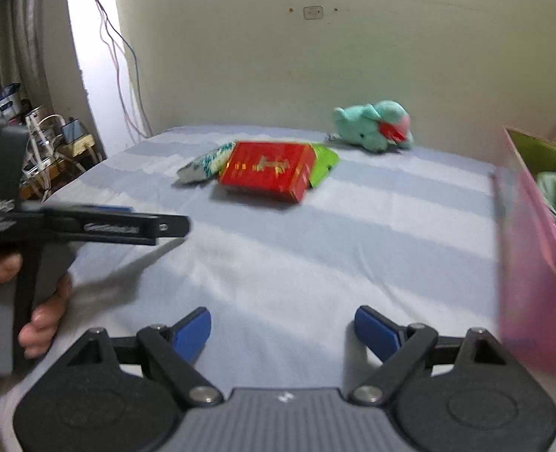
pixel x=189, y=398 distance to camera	5cm
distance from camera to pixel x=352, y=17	33cm
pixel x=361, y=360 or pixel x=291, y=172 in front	Pixel x=361, y=360
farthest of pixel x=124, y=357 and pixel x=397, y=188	Pixel x=397, y=188
